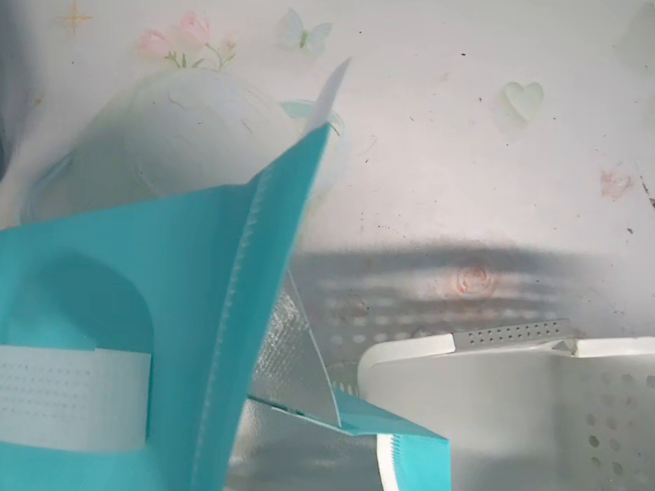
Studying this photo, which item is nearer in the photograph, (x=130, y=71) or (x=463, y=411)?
(x=130, y=71)

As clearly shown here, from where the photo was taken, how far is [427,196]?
1.419 ft

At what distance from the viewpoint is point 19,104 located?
0.328 meters

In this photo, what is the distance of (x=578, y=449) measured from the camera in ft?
1.384

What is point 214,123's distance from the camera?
1.250 feet

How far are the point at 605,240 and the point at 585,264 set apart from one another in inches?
1.07

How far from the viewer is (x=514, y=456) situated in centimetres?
41.7

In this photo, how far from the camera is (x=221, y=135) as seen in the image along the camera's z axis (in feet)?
1.251

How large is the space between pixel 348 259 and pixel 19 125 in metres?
0.283

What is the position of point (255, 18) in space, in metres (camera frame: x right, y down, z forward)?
(-0.064, -0.179, 0.408)

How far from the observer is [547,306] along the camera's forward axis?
452 mm

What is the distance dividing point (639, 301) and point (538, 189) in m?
0.118

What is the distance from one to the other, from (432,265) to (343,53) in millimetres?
182

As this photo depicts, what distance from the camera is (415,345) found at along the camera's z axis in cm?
37.2

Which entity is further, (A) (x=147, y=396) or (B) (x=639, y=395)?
(B) (x=639, y=395)

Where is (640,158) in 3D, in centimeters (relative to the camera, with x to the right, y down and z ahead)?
(25.1, -6.8, 50.4)

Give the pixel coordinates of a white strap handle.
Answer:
(37,396)

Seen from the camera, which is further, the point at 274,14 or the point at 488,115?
the point at 488,115
